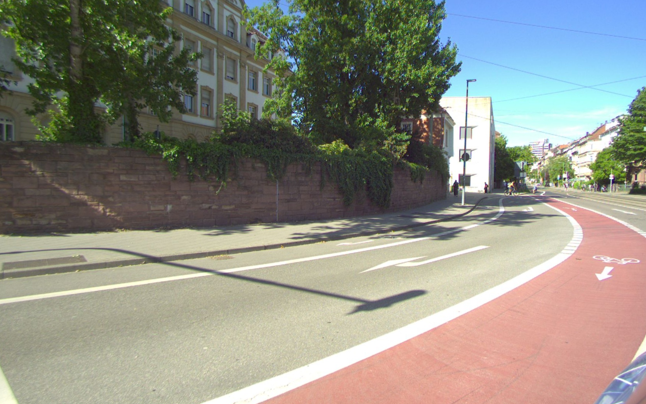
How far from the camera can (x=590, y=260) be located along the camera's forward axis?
782 cm

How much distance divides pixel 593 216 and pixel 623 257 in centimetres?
1269

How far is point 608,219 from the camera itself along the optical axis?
1677 centimetres

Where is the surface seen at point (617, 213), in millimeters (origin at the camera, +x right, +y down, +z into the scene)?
(16199, 555, 19758)

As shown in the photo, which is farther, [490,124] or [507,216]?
[490,124]

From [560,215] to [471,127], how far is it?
41337mm

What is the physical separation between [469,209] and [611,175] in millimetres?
75325

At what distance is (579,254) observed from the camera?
334 inches

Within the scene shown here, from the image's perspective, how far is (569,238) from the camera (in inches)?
441

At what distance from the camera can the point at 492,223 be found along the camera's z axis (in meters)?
15.2

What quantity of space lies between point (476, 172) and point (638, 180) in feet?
107

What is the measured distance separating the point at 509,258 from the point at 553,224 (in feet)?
27.9

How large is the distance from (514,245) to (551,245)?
1021 millimetres

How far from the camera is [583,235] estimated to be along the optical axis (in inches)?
461

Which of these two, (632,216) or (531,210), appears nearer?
(632,216)

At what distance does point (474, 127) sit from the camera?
56453 mm

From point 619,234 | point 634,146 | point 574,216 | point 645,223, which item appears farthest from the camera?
point 634,146

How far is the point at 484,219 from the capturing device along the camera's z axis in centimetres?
1730

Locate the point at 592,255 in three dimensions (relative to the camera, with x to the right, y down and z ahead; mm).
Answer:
(6224, 1134, 8307)

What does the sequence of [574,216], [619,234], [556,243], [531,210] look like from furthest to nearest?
[531,210]
[574,216]
[619,234]
[556,243]

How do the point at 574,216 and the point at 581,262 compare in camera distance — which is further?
the point at 574,216

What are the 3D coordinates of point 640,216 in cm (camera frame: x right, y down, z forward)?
(1579, 67, 1788)

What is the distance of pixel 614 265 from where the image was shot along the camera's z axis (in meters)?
7.28
